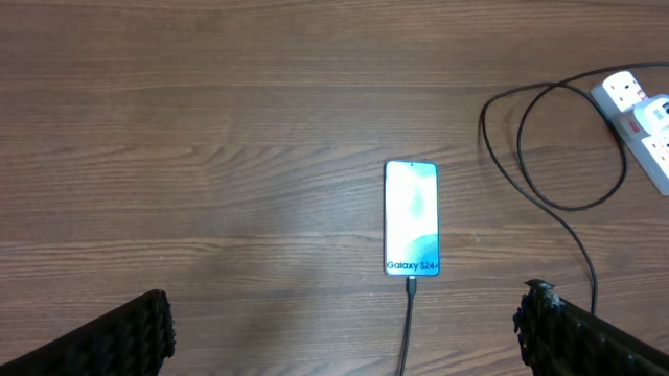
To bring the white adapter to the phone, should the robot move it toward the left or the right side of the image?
Left.
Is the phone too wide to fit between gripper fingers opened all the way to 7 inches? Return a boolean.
False
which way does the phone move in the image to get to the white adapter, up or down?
Up.
